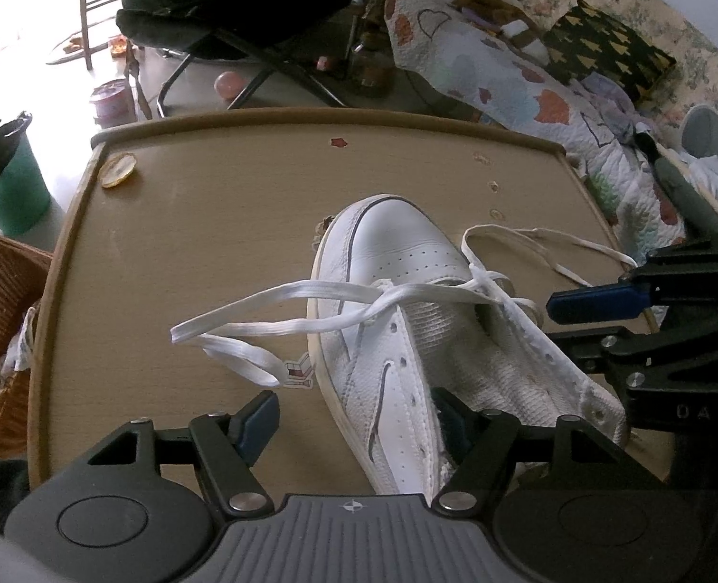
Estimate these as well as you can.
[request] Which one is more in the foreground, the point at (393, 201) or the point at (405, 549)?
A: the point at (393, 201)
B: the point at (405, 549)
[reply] B
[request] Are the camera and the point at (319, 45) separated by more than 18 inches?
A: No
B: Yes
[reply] B
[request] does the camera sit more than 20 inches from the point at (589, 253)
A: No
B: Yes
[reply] A
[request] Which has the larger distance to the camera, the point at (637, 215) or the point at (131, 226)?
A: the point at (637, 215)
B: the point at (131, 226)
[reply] A
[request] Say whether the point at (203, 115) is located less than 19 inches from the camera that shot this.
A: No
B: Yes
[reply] B
